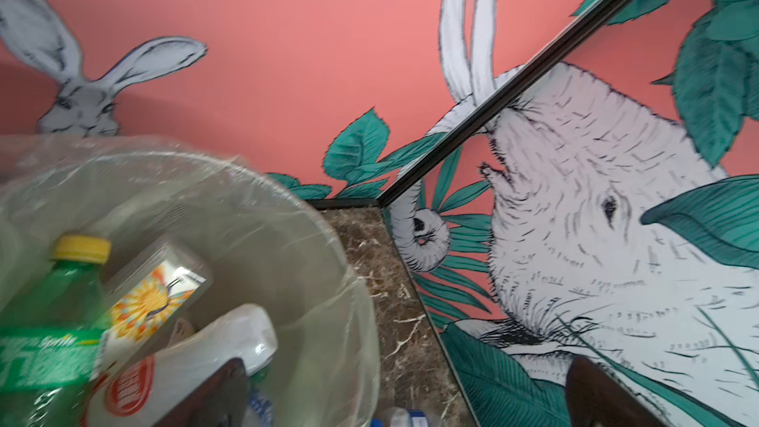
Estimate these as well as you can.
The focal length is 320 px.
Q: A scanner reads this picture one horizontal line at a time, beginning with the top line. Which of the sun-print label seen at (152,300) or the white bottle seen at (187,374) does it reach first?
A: The sun-print label.
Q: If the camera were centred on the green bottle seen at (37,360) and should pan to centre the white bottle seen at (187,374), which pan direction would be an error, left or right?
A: Left.
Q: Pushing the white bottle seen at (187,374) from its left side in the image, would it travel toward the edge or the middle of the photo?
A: The middle.
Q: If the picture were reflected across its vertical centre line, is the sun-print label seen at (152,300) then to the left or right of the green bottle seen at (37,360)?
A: Left.
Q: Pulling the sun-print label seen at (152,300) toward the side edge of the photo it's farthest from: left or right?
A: Right.
